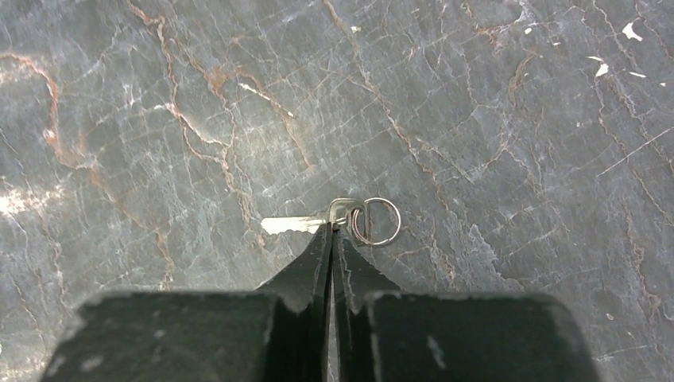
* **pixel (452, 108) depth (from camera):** 6.8 inches
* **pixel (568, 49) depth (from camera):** 6.9 inches
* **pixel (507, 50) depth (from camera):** 6.9 inches
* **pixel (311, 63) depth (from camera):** 7.0 inches
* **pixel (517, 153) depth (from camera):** 6.7 inches
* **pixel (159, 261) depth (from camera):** 6.7 inches
